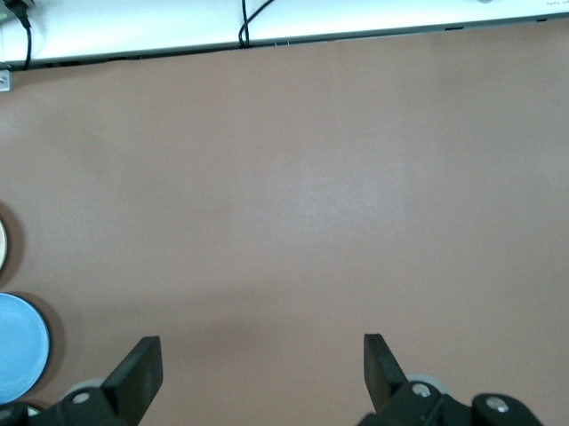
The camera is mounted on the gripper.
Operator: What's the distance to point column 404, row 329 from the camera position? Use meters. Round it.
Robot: 0.64
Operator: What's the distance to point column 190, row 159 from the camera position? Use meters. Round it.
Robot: 0.66
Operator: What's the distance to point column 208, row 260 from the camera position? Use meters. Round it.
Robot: 0.65
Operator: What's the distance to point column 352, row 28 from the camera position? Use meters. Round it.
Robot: 0.67
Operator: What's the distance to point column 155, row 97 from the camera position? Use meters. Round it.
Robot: 0.67
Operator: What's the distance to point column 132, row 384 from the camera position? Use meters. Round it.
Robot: 0.12
